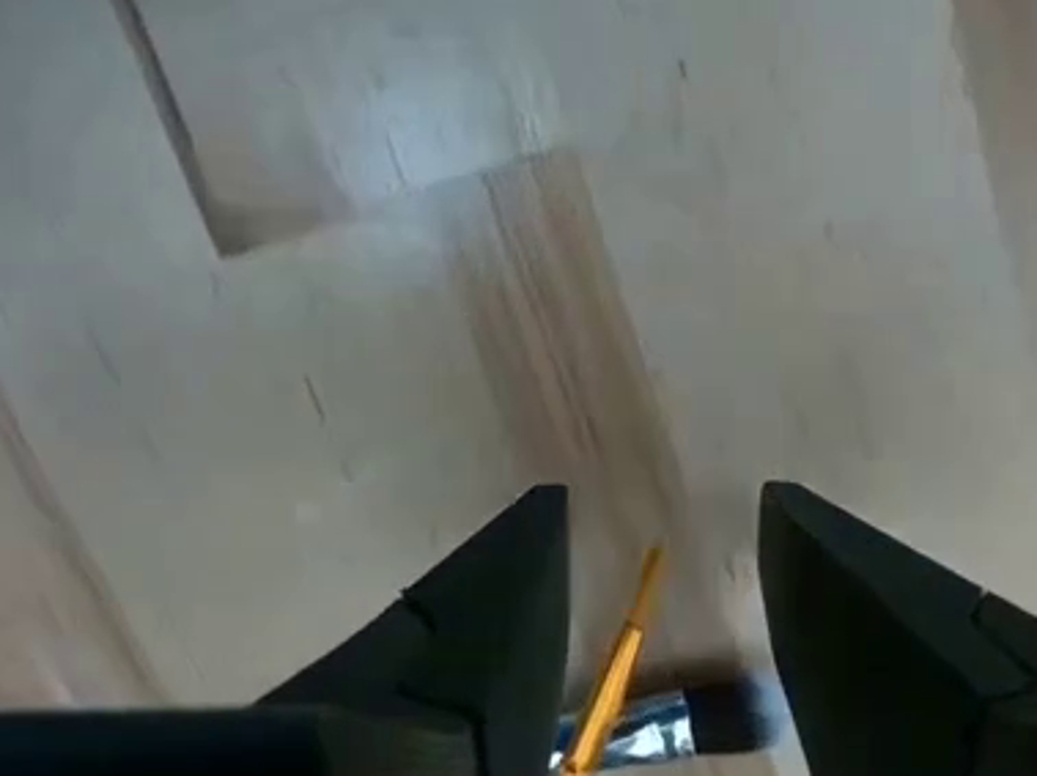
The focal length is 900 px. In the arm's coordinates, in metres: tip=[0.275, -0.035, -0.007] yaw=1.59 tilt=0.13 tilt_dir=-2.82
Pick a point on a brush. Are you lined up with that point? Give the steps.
Brush: at (610, 675)
Going straight down, the gripper lands at: (683, 513)
Gap right in the picture ≈ -0.009 m
Gap up in the picture ≈ -0.021 m
Picture right, in the arm's axes = (cos(yaw), sin(yaw)) = (cos(1.59), sin(1.59)) = (-0.019, 1.000)
Picture up, in the arm's axes = (-sin(yaw), cos(yaw)) = (-1.000, -0.019)
Move = gap right × picture right + gap up × picture up = -0.009 × (-0.019, 1.000) + (-0.021) × (-1.000, -0.019) = (0.021, -0.009) m
Target = tip + move = (0.275, -0.035) + (0.021, -0.009) = (0.296, -0.044) m
Length of the move = √(0.021² + (-0.009)²) = 0.023 m
Lined up (within 0.02 m)? 0.023 ≥ 0.02, so no
